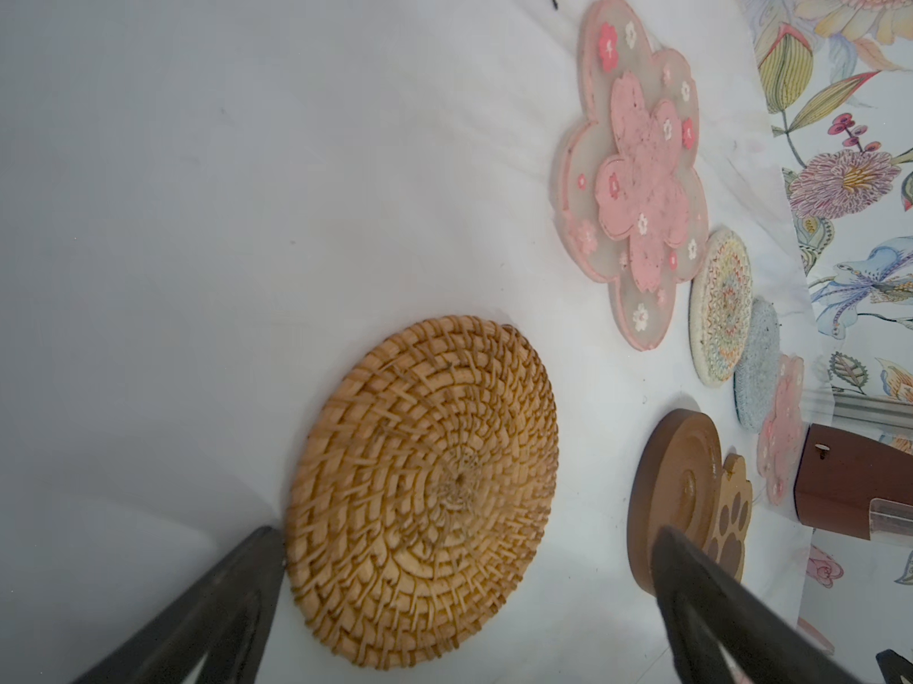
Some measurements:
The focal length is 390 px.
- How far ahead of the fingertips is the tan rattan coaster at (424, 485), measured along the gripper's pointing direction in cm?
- Ignoring sideways offset, the tan rattan coaster at (424, 485) is ahead of the fingertips along the gripper's axis by 2.6cm.
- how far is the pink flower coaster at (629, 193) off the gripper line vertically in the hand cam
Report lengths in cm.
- To line the gripper up with the pink flower coaster at (629, 193) in its own frame, it must move 6.0cm up.
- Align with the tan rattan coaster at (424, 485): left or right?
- To grasp the tan rattan coaster at (424, 485), the jaws have to slide left.
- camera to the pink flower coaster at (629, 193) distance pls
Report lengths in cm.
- The estimated depth of the pink flower coaster at (629, 193) from the camera is 19.1cm.
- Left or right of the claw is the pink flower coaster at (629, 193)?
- In the photo, the pink flower coaster at (629, 193) is found to the right of the gripper.
